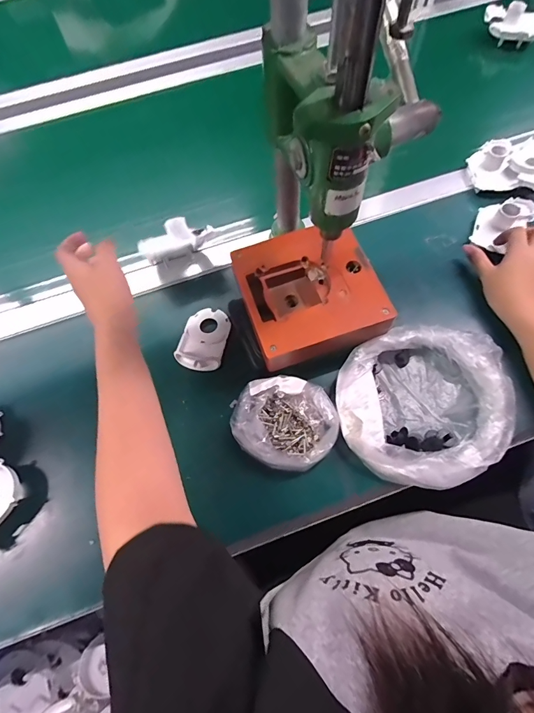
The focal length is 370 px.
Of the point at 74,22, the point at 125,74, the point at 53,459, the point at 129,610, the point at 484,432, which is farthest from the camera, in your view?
the point at 74,22

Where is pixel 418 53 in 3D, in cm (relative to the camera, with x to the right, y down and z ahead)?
(33.5, -66.7, 81.1)

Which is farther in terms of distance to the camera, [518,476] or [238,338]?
[518,476]

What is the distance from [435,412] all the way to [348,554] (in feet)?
0.68

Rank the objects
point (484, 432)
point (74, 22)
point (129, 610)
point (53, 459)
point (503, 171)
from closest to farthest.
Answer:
point (129, 610)
point (484, 432)
point (53, 459)
point (503, 171)
point (74, 22)

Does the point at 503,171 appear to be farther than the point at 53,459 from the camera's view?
Yes

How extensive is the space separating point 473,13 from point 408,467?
0.84m

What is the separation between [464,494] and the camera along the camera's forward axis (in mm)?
582

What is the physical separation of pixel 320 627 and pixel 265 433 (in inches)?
8.02

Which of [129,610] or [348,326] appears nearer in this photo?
[129,610]

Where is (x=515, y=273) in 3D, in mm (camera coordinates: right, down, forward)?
(302, -100, 447)

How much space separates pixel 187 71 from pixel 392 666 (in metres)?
0.91

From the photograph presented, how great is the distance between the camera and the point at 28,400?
0.46 meters

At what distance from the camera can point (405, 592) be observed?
9.78 inches

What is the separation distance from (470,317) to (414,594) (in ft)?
1.14

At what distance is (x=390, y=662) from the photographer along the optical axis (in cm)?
19.3

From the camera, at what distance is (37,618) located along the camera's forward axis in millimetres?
371

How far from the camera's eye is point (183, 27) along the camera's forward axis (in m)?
1.04

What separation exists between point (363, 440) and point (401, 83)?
1.057 feet

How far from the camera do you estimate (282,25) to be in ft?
0.92

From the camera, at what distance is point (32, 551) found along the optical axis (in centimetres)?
39.9

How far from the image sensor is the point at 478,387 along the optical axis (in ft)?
1.40

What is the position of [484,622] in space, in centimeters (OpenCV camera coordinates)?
(13.2, 16.1, 22.3)
